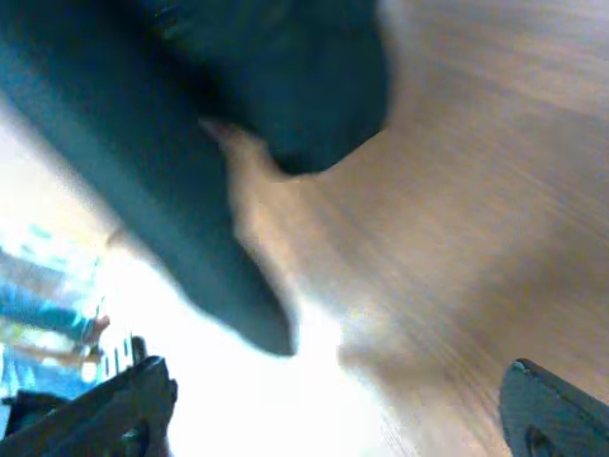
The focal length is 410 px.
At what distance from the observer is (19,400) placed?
405 mm

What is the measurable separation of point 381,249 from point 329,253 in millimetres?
71

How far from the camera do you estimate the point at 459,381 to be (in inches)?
12.85

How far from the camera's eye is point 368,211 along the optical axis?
491 millimetres

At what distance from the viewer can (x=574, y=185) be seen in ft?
1.155

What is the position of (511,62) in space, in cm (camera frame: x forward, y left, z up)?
(47.7, -25.1, 20.0)

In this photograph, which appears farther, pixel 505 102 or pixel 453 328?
pixel 505 102

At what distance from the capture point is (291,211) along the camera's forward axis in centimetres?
58.1

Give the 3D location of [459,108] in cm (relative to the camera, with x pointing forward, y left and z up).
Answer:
(48.8, -19.0, 14.6)

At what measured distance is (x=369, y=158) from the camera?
1.771ft

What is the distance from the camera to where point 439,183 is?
0.447 meters

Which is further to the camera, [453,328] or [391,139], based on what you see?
[391,139]

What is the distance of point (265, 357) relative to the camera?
0.468 meters

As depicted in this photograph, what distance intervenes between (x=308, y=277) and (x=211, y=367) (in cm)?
16.6

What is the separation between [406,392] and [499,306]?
10.9 centimetres

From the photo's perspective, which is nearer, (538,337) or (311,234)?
(538,337)

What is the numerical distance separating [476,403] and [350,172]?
32.7 cm
